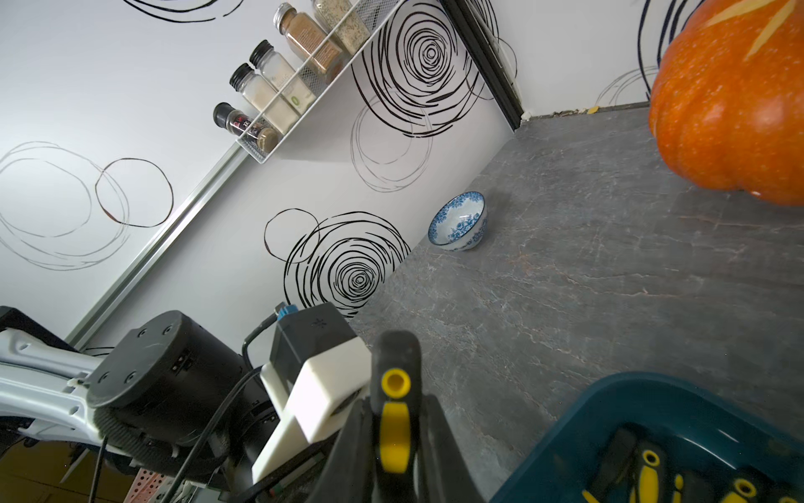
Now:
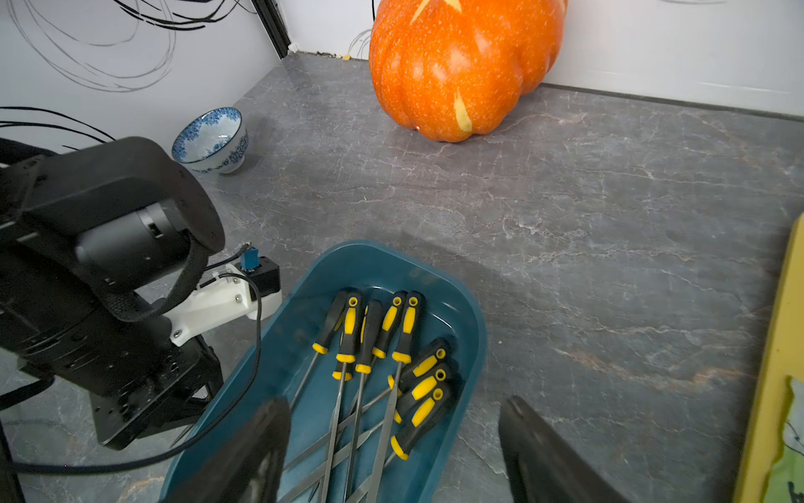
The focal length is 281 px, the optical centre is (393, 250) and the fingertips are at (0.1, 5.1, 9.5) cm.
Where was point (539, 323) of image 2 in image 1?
out of view
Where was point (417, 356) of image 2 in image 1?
out of view
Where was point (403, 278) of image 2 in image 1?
[753, 449]
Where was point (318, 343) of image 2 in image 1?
[589, 491]
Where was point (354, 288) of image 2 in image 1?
[645, 429]
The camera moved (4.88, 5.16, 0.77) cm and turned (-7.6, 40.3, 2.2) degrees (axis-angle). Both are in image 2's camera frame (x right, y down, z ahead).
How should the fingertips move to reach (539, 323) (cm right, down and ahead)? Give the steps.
Match in image 1: out of view, so can't triangulate
Depth by eye: about 25.5 cm
Right of the camera: about 13.2 cm
Down from the camera: about 6.2 cm
Offset = (right, down, depth) - fingertips = (13.2, 6.2, 25.5) - (0.1, 5.1, 9.5) = (13.1, 1.1, 16.0) cm
Would the fingertips close on that exact spot? no
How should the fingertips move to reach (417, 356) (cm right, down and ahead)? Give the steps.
Match in image 1: out of view, so can't triangulate
Depth by eye: about 24.9 cm
Right of the camera: about 2.1 cm
Down from the camera: about 8.7 cm
Offset = (right, down, depth) - fingertips = (2.1, 8.7, 24.9) - (0.1, 5.1, 9.5) = (2.0, 3.6, 15.4) cm
Would the fingertips close on that exact spot? no
